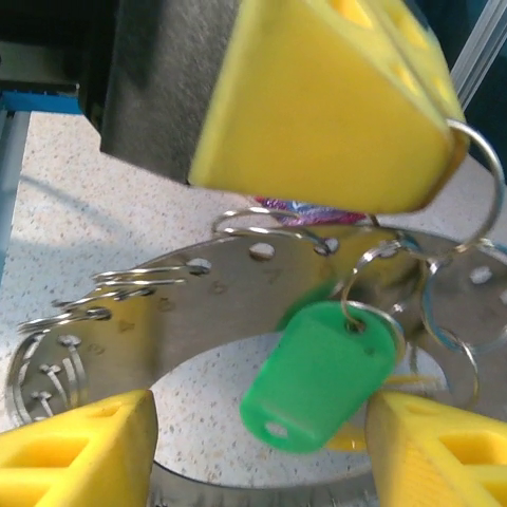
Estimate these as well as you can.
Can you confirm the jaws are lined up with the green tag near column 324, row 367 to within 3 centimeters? yes
